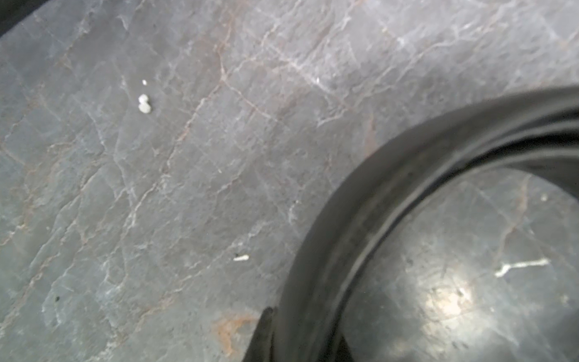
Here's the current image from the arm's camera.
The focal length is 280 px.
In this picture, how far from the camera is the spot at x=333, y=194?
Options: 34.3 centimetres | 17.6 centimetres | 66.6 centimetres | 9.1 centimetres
9.1 centimetres
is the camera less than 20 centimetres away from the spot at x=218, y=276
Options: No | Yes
Yes
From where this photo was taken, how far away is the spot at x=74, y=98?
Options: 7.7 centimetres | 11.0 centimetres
11.0 centimetres
